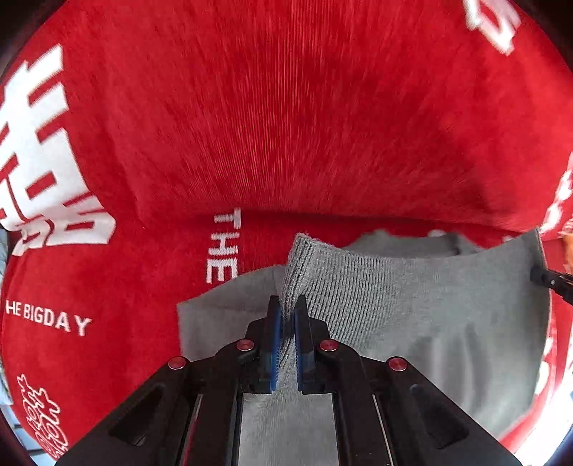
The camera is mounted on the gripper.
How far back from the lens is the grey knit sweater at [411, 308], in mm? -> 155 mm.
Which one is farther, camera-wise: the surface at [280, 222] or the surface at [423, 317]? -> The surface at [280, 222].
